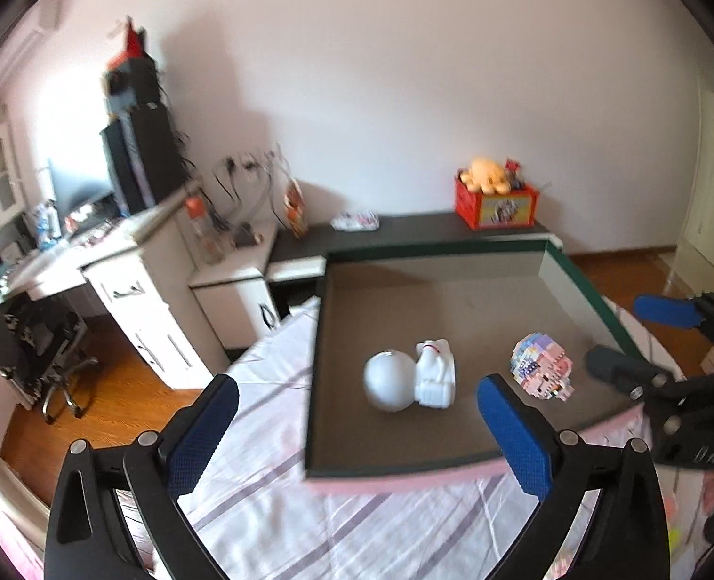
pixel [369, 234] observed depth: 112.1 centimeters
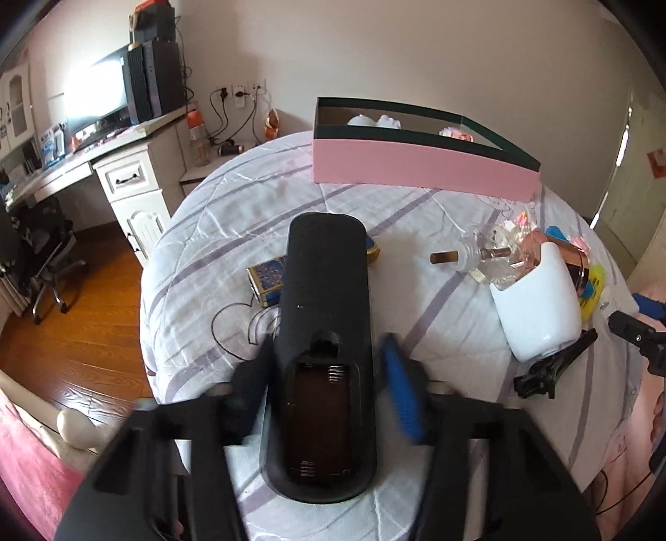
pixel [480, 373] observed depth: 10.6 centimeters
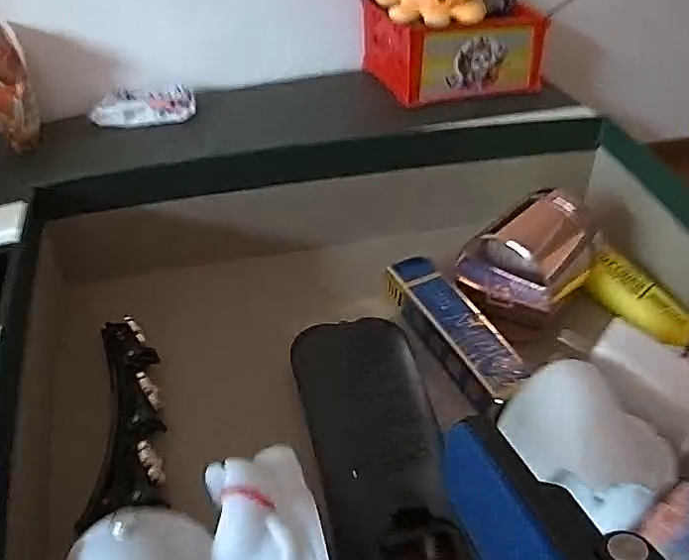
pixel [282, 442] observed depth: 20.5 centimeters
